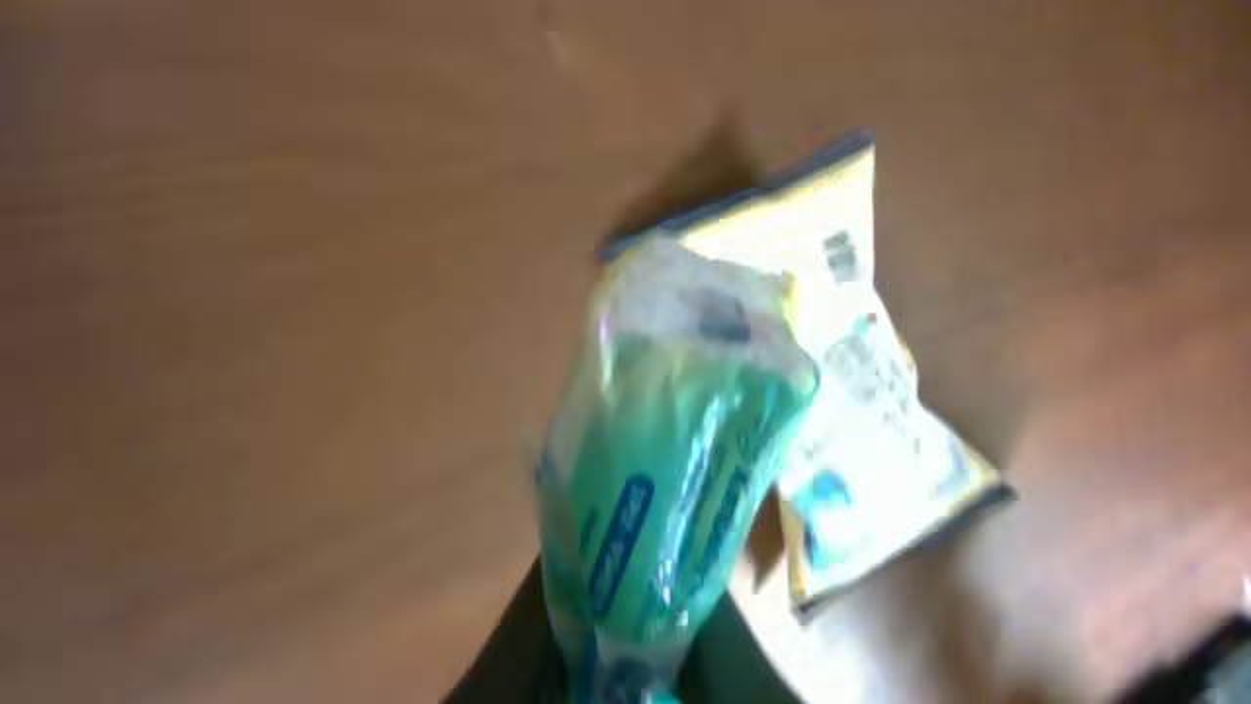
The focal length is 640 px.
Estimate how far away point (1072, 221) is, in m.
0.46
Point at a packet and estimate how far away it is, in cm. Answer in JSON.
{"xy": [692, 384], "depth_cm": 7.0}
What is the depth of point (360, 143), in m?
0.28
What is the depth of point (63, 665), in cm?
24.0
